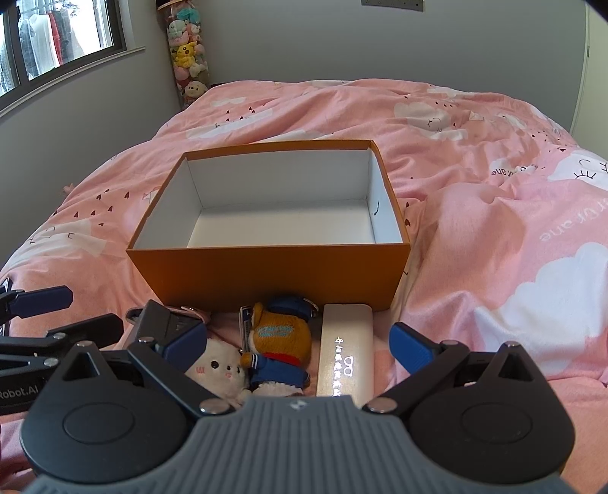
Is it more than 17 centimeters from the camera to the open orange box near (266, 274)?
Yes
i need the depth for the brown plush bear near (277, 338)
In cm, please. Leave out the unit.
26
camera to the white plush toy near (219, 368) distance pls
In cm, please. Leave out the unit.
24
Tell me how far into the scene pixel (194, 268) sits, measured from the camera. In cm, please. Leave out the unit.
28
